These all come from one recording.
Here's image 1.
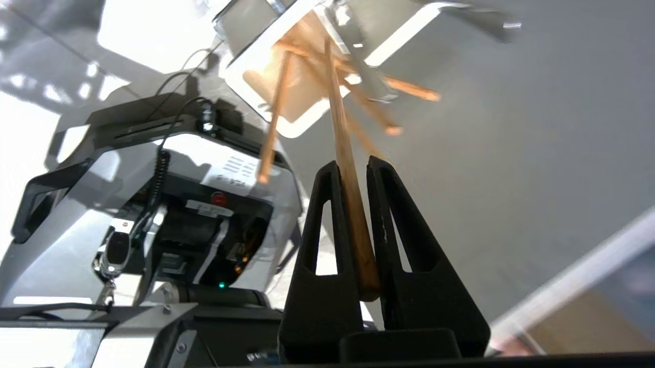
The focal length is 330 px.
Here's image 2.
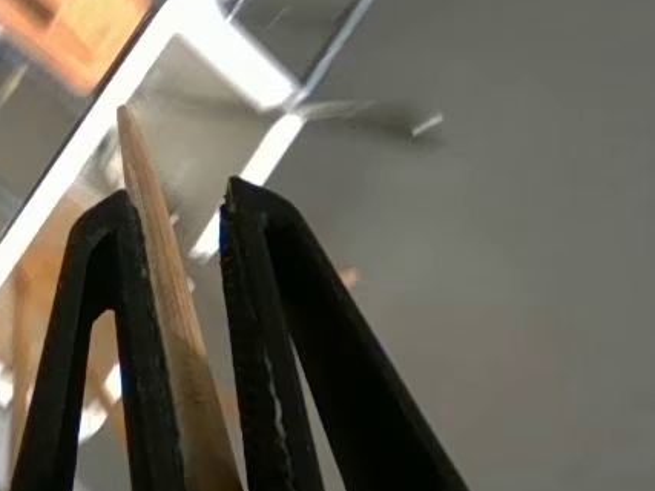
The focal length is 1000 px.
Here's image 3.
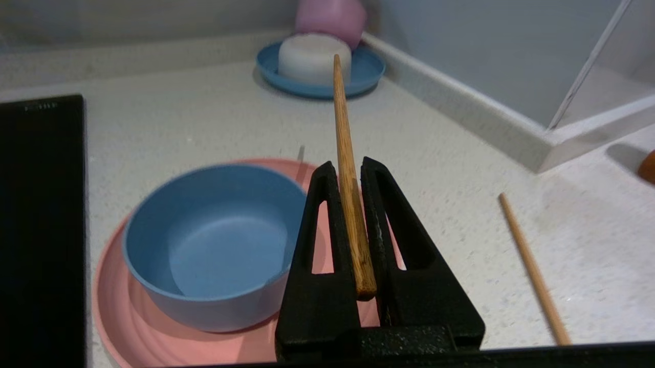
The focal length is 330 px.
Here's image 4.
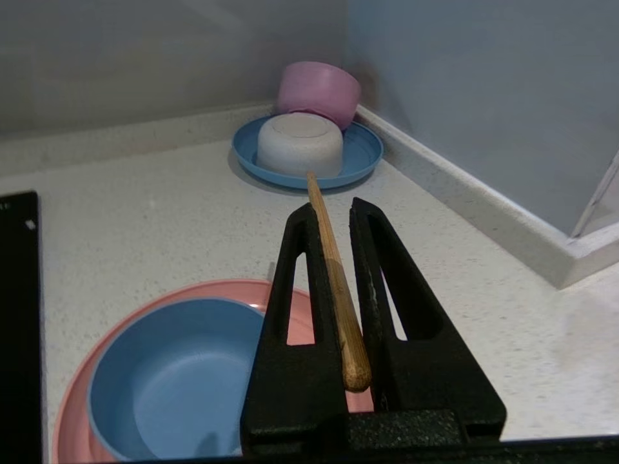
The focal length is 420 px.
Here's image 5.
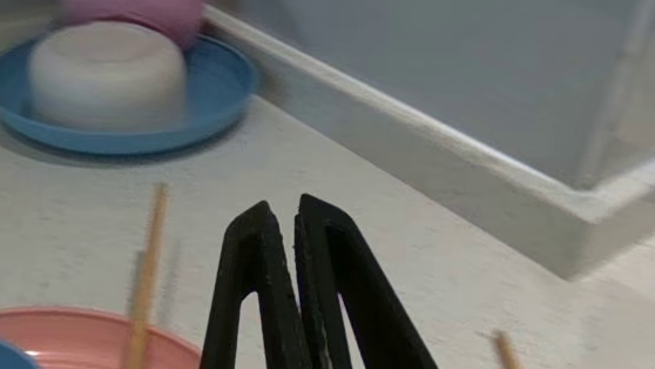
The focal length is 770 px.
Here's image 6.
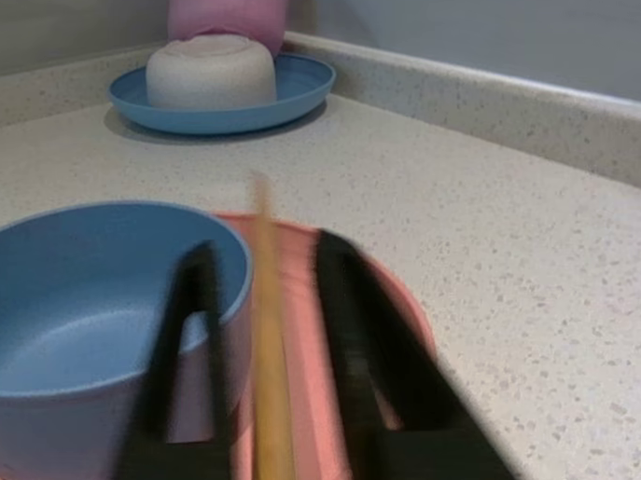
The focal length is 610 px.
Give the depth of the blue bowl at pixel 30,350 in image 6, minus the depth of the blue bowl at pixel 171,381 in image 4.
-5.9 cm
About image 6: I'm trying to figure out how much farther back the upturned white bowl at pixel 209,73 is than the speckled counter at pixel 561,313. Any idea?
roughly 18.7 cm
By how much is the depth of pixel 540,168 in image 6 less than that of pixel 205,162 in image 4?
13.0 cm
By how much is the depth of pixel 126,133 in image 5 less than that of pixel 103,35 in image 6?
10.5 cm
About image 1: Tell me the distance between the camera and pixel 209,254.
roughly 83.7 cm
